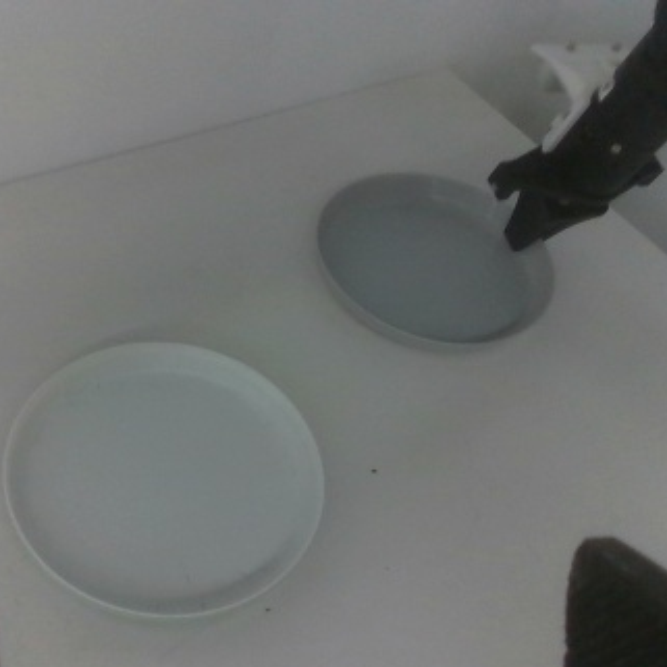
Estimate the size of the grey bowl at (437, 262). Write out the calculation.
Actual size: about 19.1 cm
Edge pixels: (318, 259), (549, 259)
Size in the image = 549 - 318 = 231 px
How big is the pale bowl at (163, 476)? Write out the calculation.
Actual size: about 19.2 cm
Edge pixels: (3, 482), (323, 482)
Size in the image = 323 - 3 = 320 px
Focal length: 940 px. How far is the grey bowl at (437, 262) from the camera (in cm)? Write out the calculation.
Distance from the camera = focal length * actual size / size in the image = 940 * 19.1 / 231 = 77.7 cm
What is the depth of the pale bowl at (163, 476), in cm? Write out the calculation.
Distance from the camera = focal length * actual size / size in the image = 940 * 19.2 / 320 = 56.4 cm
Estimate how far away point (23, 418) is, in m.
0.578
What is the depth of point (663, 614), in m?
0.095
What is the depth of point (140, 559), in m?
0.541
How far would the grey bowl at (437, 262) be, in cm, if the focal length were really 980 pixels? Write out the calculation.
Distance from the camera = focal length * actual size / size in the image = 980 * 19.1 / 231 = 81.0 cm
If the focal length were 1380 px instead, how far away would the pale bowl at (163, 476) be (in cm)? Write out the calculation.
Distance from the camera = focal length * actual size / size in the image = 1380 * 19.2 / 320 = 82.8 cm
